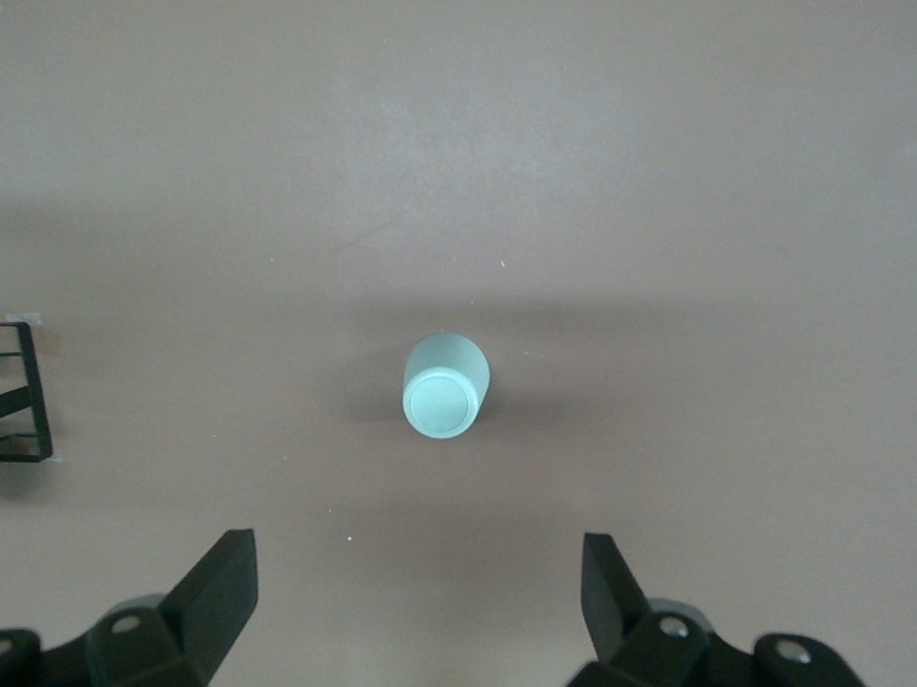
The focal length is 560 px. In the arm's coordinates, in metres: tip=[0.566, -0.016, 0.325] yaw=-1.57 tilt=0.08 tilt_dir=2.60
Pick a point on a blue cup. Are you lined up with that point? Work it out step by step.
Blue cup: at (447, 372)
Spot straight below the gripper: (460, 353)
Gap right in the image ≈ -0.008 m
Gap up in the image ≈ -0.007 m
Image right, in the arm's axes = (cos(yaw), sin(yaw)) = (cos(-1.57), sin(-1.57)) = (0.001, -1.000)
Image up, in the arm's axes = (-sin(yaw), cos(yaw)) = (1.000, 0.001)
Move = gap right * image right + gap up * image up = -0.008 * (0.001, -1.000) + (-0.007) * (1.000, 0.001) = (-0.007, 0.008) m
New position = tip + move = (0.566, -0.016) + (-0.007, 0.008) = (0.559, -0.008) m
Length of the move = sqrt((-0.007)^2 + 0.008^2) = 0.011 m
Lined up (within 0.02 m)? 0.011 < 0.02, so yes
